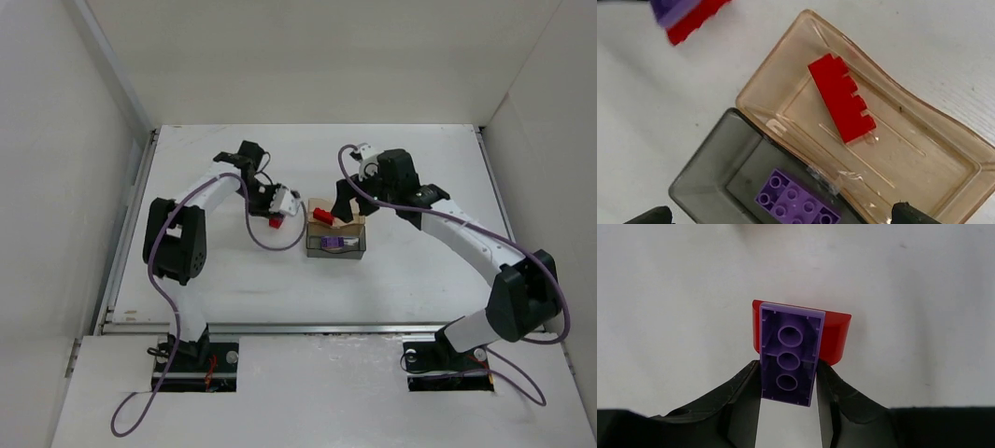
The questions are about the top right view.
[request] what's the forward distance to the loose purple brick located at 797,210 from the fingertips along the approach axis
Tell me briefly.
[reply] Estimated 0.078m.
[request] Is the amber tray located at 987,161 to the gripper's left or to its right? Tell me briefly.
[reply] Right.
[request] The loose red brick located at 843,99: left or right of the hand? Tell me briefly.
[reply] The answer is right.
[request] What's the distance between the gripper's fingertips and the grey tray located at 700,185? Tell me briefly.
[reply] Looks like 0.170m.
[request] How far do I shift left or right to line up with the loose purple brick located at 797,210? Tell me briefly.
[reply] For the loose purple brick located at 797,210: 0.008m right.
